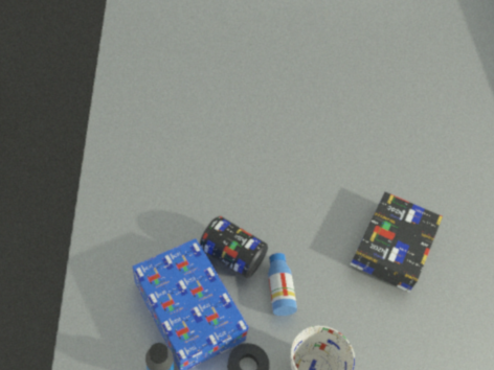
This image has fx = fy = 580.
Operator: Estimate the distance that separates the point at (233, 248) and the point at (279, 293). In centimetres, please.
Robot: 11 cm
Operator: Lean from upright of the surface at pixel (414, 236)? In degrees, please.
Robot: 90°
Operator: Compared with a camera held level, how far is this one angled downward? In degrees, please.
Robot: 54°
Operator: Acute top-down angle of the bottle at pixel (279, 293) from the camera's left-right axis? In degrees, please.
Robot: 84°
